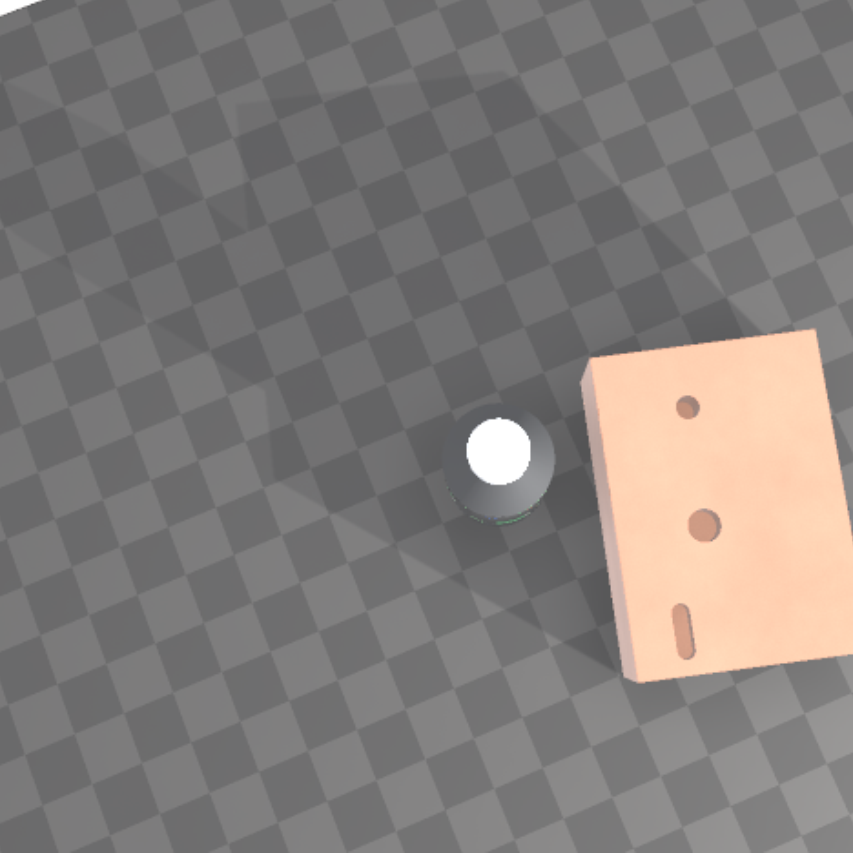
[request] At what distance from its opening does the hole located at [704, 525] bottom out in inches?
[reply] approximately 0.6 in
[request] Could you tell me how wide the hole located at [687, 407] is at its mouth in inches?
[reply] approximately 0.5 in
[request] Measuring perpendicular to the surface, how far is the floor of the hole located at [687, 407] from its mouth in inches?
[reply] approximately 0.8 in
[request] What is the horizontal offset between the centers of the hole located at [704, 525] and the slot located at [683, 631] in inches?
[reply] approximately 2.1 in
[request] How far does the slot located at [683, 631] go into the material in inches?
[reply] approximately 0.5 in
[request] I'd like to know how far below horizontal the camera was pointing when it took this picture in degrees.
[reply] approximately 82°
